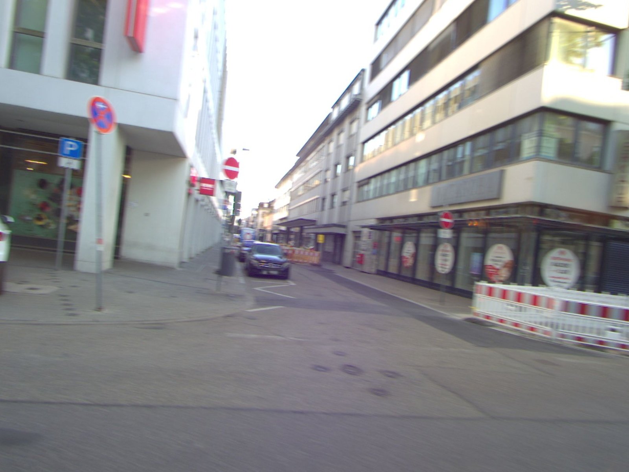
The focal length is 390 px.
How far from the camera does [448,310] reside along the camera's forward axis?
509 inches

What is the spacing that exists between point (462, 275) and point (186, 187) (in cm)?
1216

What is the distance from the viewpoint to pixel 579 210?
13601 millimetres

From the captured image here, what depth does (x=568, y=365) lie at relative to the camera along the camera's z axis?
689 centimetres

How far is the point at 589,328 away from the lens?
1114 centimetres

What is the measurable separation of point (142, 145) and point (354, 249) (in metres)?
21.3

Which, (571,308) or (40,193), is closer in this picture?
(571,308)

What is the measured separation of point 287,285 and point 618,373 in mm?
10082

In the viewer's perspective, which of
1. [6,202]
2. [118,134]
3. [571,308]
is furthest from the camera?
[6,202]

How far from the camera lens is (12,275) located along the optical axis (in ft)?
27.7

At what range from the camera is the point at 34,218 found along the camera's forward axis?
12816 mm

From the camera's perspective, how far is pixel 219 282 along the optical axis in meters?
12.9

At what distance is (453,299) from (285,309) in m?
9.43

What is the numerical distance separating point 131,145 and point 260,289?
6.12 meters

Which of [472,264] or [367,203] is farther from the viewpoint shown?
[367,203]

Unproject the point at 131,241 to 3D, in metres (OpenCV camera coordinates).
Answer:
(-6.35, 0.20, 13.26)

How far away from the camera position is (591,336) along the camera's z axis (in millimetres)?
10497

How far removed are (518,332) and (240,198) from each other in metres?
9.97

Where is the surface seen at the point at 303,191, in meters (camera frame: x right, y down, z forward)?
(-1.64, -6.11, 56.24)

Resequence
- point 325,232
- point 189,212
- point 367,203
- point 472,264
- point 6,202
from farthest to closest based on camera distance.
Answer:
1. point 325,232
2. point 367,203
3. point 189,212
4. point 472,264
5. point 6,202

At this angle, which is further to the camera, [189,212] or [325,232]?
[325,232]

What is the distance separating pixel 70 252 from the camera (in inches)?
513

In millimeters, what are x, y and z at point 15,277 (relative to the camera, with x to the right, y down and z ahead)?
(-6560, 871, 8326)
